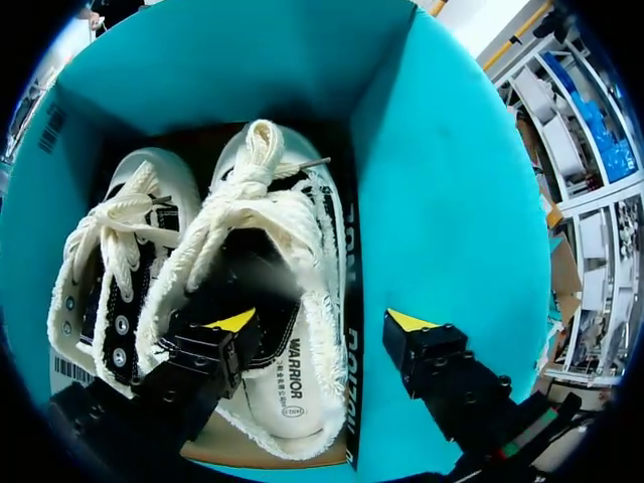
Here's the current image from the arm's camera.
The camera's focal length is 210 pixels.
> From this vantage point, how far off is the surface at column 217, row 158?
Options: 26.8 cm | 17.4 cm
17.4 cm
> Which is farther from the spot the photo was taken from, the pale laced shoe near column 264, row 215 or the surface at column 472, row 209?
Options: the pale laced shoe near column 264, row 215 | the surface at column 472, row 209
the pale laced shoe near column 264, row 215
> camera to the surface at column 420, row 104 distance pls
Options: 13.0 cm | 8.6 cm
8.6 cm
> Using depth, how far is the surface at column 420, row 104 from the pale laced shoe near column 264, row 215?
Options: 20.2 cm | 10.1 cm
10.1 cm
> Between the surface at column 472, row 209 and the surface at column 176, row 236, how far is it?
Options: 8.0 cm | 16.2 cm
16.2 cm
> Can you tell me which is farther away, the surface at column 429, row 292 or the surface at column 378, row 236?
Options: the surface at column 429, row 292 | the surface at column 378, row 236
the surface at column 378, row 236
